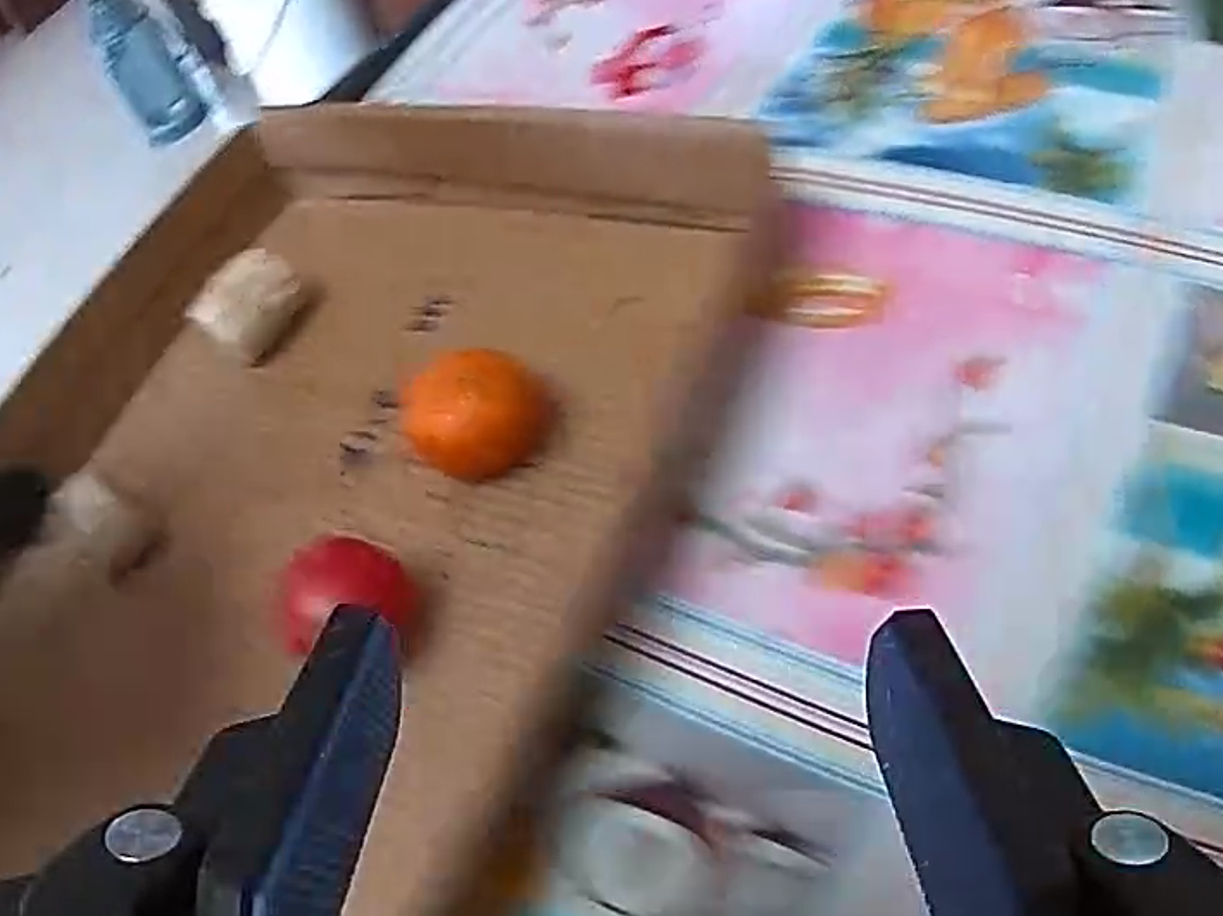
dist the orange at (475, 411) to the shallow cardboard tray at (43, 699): 15.0 cm.
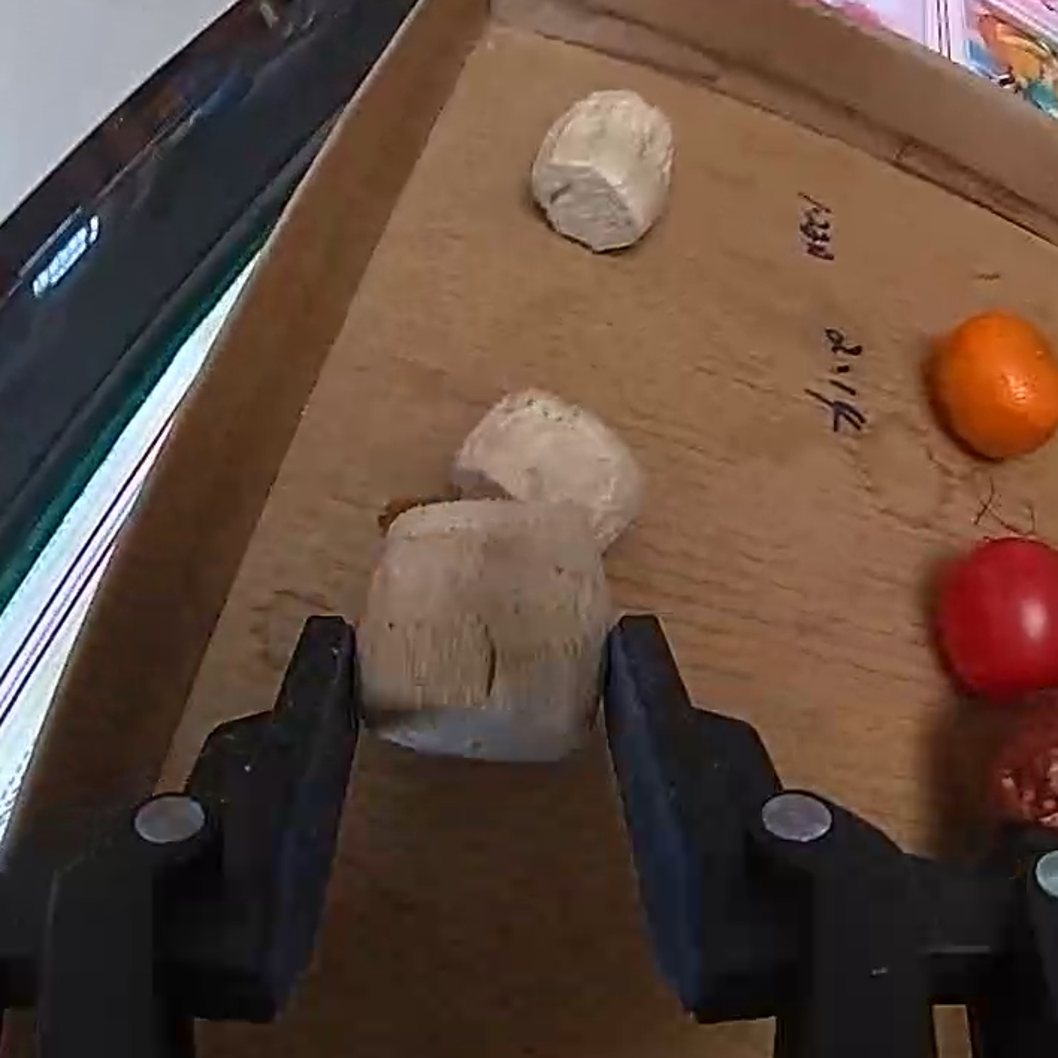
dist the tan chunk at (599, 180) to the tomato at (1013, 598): 11.4 cm.
